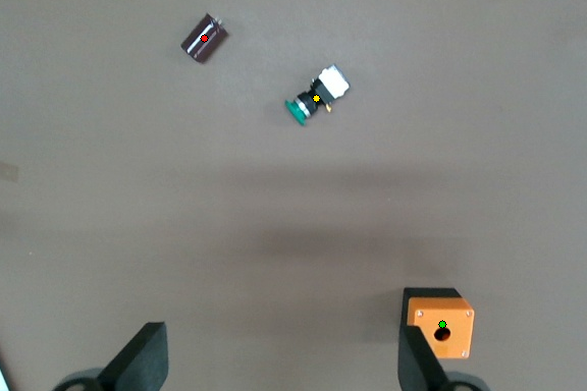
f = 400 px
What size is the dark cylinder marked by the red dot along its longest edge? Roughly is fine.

I'd guess 2 in.

